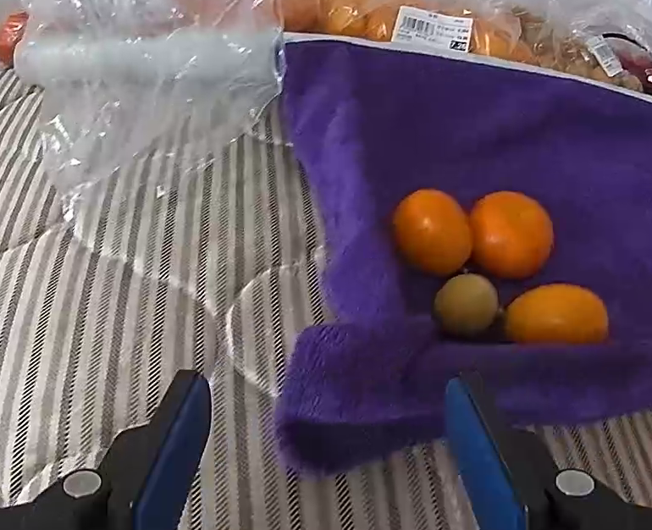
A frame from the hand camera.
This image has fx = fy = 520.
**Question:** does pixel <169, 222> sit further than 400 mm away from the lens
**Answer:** No.

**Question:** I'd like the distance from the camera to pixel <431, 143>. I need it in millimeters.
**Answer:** ~272 mm.

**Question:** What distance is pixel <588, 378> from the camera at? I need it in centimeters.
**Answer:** ~16.5 cm.

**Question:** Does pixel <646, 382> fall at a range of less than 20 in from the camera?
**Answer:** Yes.

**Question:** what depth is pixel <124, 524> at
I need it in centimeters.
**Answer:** ~6.7 cm.

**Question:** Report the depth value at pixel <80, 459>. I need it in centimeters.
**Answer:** ~15.1 cm.

